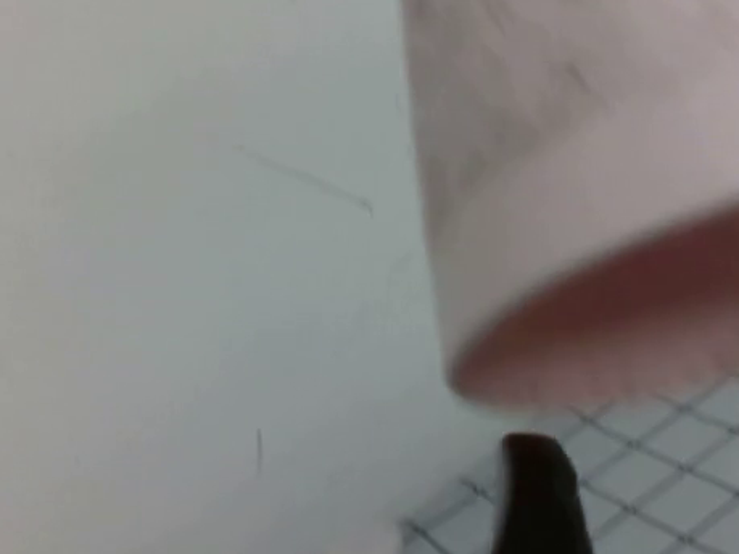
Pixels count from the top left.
From the camera, how far is the point at 84,511? No need to be exact. Write numbers in words.
Answer: four hundred sixty-three millimetres
For my depth test, please say which of the point at 351,366 and the point at 20,493 is the farther object.
Answer: the point at 351,366
Need depth of the point at 214,517 from the camera. No need to be exact. Write numbers in words.
Answer: five hundred ten millimetres
Could you estimate how far the point at 379,189 is from the camera? No need to be exact. Write numbers in words.
Answer: five hundred twelve millimetres
Quick one: how much further out is the point at 607,422 than the point at 314,533? No need to be exact. Write numbers in words.
Answer: one hundred twenty-three millimetres
